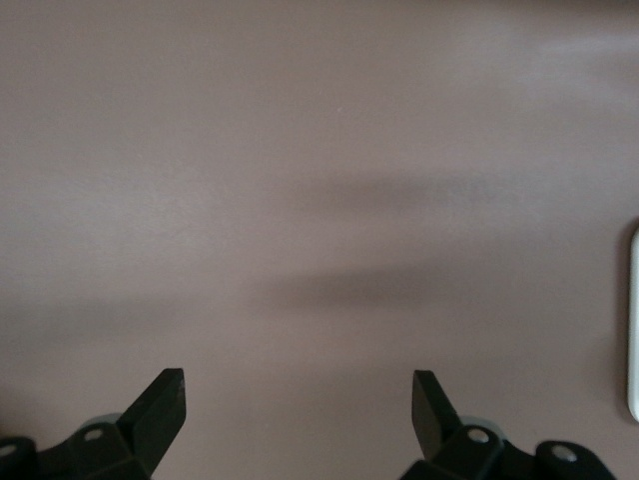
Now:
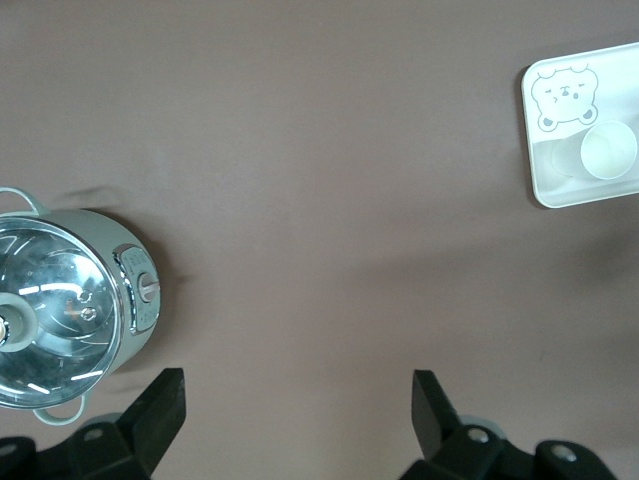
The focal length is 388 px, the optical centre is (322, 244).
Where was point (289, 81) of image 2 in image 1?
[276, 195]
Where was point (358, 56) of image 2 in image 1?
[395, 169]
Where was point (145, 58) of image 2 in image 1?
[26, 123]
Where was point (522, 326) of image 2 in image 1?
out of view
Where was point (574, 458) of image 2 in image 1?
on the gripper
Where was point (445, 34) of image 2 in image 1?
[531, 153]
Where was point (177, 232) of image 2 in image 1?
[52, 421]
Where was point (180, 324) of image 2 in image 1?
out of view
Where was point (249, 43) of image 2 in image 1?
[216, 124]
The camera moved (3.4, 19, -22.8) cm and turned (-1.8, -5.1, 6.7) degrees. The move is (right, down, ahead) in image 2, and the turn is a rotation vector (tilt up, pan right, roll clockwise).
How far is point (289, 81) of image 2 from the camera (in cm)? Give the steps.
In image 1: (276, 195)
Lens distortion: small
Without the rotation = (276, 195) rotated by (1.8, 5.1, -6.7) degrees = (304, 187)
Shift in y = 187 - 81 = 106 px
Pixels from centre = 187 - 244 = -57 px
Depth = (focal length * move down - pixels from centre * move ahead) / shift = (388 * 19 - (-57) * (-22.8)) / 106 = (7372 - 1299.6) / 106 = 6072.4 / 106 = 57.3 cm
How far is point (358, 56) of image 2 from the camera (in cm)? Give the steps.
In image 1: (395, 169)
Lens distortion: small
Without the rotation = (395, 169) rotated by (1.8, 5.1, -6.7) degrees = (422, 144)
Shift in y = 144 - 56 = 88 px
Pixels from centre = 144 - 244 = -100 px
Depth = (focal length * move down - pixels from centre * move ahead) / shift = (388 * 19 - (-100) * (-22.8)) / 88 = (7372 - 2280) / 88 = 5092 / 88 = 57.9 cm
